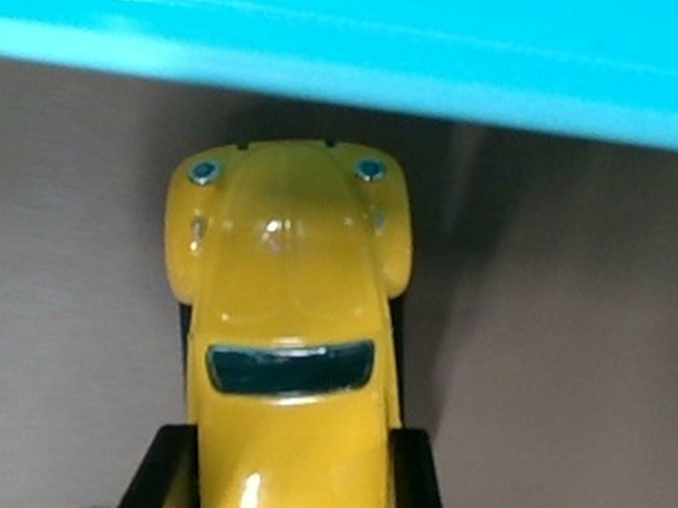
Which is nearer in depth, pixel (569, 344) or the car at (287, 363)?
Answer: the car at (287, 363)
How much distance lies between pixel (582, 62) and the car at (287, 363), point to point?
Answer: about 0.100 m
Pixel (511, 214) is less than 0.099 m from camera, true?
Answer: no
How far does pixel (175, 344) lie from the point of view of this shot?
Answer: about 0.203 m
Which is further off, pixel (401, 159) or pixel (342, 484)?
Answer: pixel (401, 159)
How far does pixel (533, 185) lie from the point of view of this shot?
Answer: about 0.202 m
